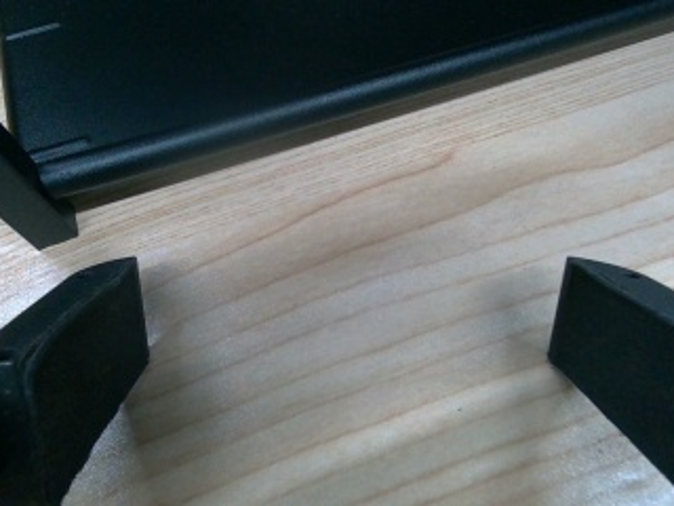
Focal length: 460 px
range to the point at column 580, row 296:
8.7 cm.
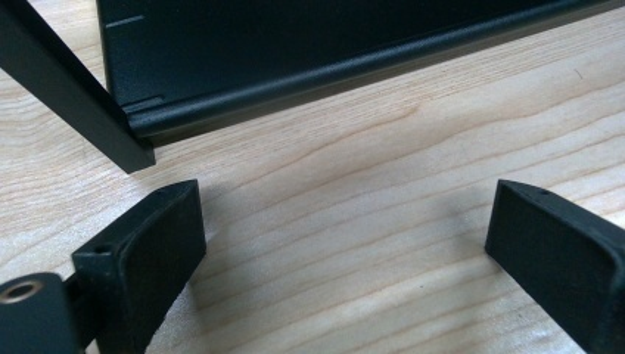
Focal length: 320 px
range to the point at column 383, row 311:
10.7 cm.
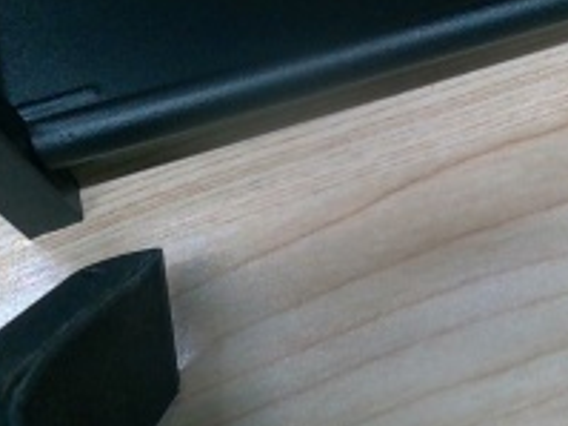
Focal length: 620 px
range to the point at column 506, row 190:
12.7 cm.
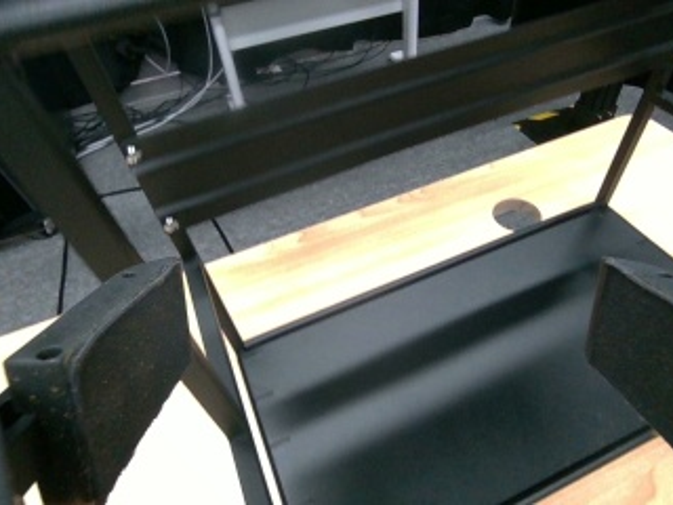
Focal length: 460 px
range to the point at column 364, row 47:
220.3 cm.
